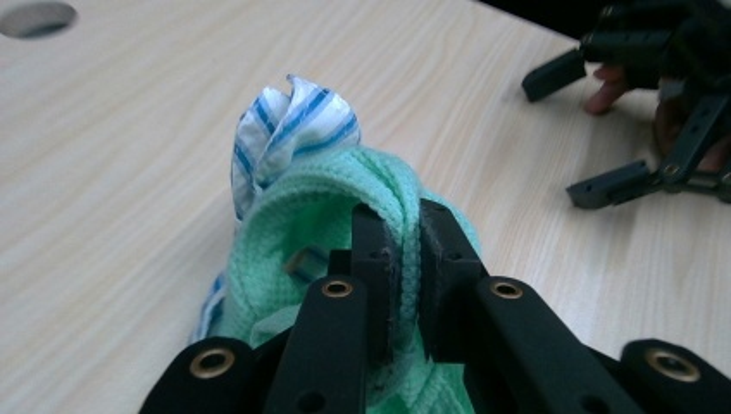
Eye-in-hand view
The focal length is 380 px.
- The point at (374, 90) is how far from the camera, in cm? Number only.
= 26.3
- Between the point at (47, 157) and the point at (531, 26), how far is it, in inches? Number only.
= 14.7
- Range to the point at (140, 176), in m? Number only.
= 0.204
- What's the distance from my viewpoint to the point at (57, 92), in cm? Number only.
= 23.1
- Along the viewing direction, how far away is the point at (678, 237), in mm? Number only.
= 222
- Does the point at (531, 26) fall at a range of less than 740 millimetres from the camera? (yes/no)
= Yes.
